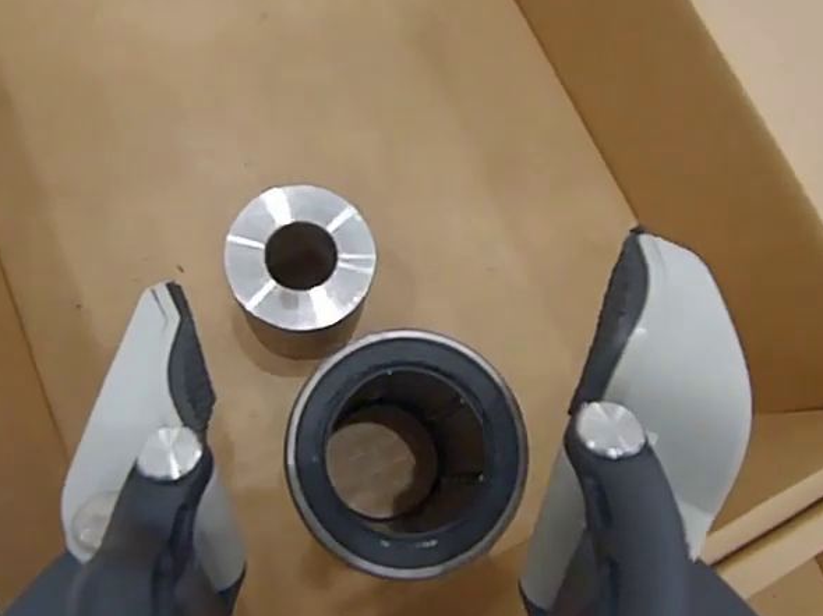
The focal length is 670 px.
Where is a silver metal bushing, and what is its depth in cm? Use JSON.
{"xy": [346, 241], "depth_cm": 16.8}
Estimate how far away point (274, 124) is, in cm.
22.8
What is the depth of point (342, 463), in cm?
20.1
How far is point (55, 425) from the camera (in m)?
0.20
